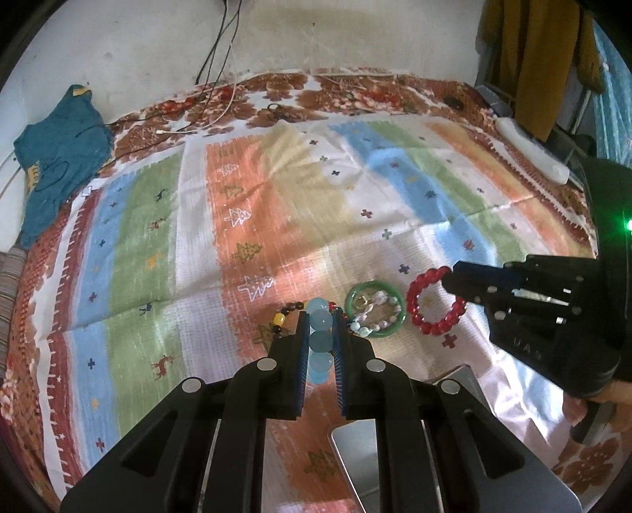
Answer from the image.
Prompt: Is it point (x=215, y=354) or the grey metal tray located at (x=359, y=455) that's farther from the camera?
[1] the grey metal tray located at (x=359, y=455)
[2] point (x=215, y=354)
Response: 2

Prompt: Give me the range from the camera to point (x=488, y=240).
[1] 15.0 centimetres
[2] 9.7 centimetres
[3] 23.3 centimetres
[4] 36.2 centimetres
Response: 4

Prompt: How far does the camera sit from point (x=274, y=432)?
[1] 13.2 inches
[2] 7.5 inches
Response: 2

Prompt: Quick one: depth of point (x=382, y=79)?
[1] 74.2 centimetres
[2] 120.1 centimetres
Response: 1

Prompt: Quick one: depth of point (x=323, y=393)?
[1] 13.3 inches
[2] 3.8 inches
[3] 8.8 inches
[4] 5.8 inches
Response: 3

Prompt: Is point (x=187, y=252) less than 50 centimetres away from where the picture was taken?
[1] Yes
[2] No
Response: 1

